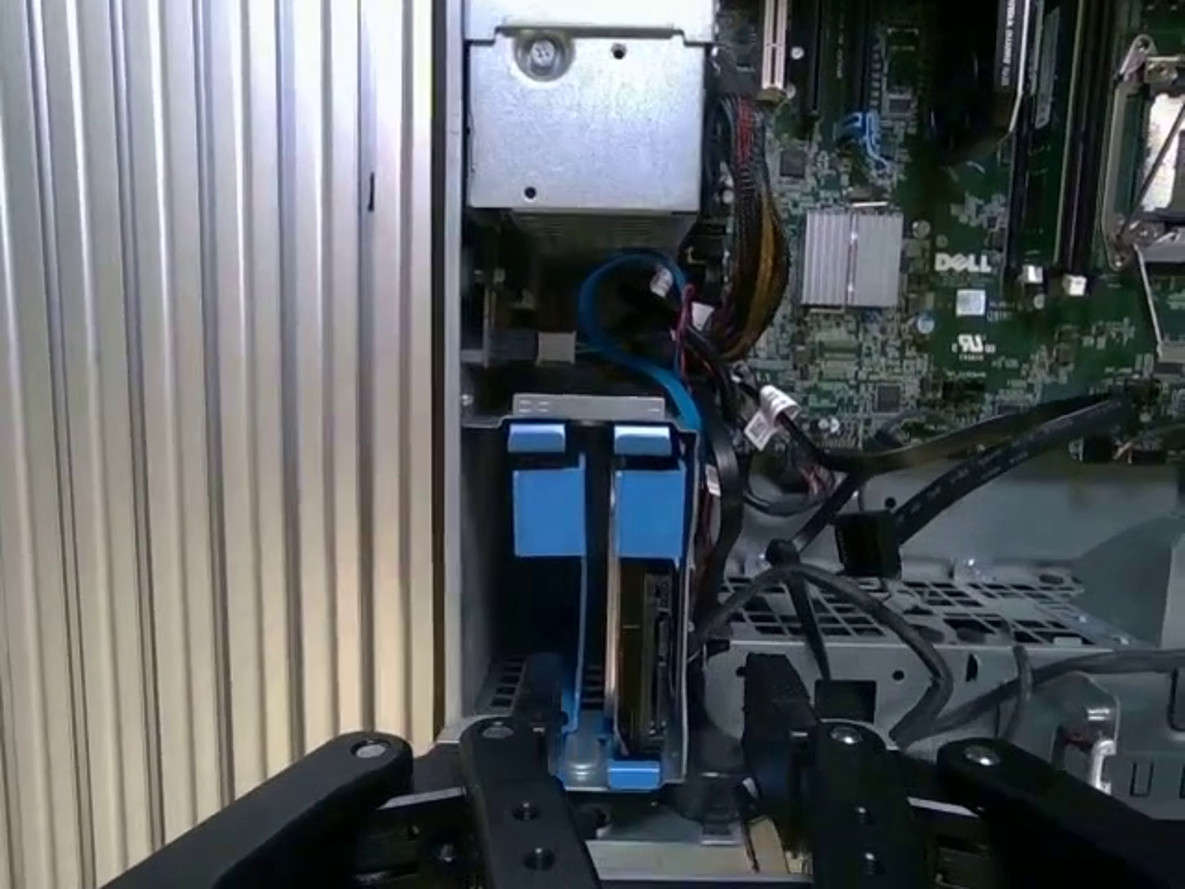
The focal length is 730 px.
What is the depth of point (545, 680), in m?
0.140
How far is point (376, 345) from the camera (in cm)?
36.5
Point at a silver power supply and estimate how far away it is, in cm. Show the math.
Location: (584, 130)
Opposite edges: (467, 126), (702, 126)
Span in pixels = 702 - 467 = 235 px
Actual span ≈ 6.2 cm
Distance = focal length · actual span / span in pixels = 730 · 6.2 / 235 = 19.3 cm
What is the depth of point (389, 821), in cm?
9.9
